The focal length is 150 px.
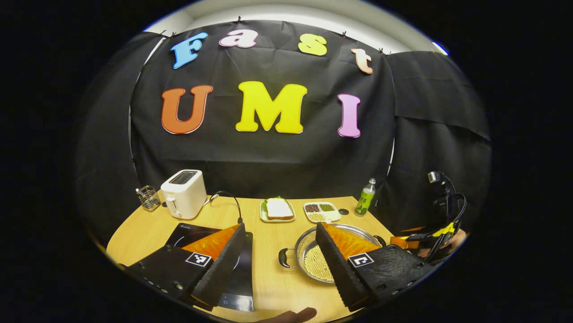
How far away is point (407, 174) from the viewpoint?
0.677 meters

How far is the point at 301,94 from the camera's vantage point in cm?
65.3

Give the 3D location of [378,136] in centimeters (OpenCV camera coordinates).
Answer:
(59.6, -19.4, 75.4)

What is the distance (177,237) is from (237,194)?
451mm

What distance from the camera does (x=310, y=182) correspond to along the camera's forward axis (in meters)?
0.783

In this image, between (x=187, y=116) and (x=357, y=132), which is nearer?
(x=187, y=116)

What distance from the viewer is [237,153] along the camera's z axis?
2.208 feet

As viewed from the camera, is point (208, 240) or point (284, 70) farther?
point (284, 70)

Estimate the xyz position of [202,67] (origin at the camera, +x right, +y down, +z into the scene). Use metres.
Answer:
(-0.444, -0.586, 0.500)

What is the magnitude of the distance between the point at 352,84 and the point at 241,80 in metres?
0.625

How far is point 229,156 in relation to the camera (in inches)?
26.32

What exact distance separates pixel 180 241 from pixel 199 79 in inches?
31.84

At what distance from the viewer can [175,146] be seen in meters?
0.587

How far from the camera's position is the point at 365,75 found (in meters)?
0.653

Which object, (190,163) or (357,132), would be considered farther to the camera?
(357,132)

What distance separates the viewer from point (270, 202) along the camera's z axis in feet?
1.907

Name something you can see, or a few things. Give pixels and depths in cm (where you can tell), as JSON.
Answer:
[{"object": "pot", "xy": [314, 265]}, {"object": "white toaster", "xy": [183, 193], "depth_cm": 39.4}, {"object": "cooktop", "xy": [190, 231], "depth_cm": 33.0}, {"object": "sandwich plate", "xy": [277, 210], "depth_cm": 54.1}, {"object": "green bottle", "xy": [366, 203], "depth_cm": 50.9}, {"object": "wire holder", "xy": [147, 198]}]

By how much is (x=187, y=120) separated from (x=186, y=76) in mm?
300
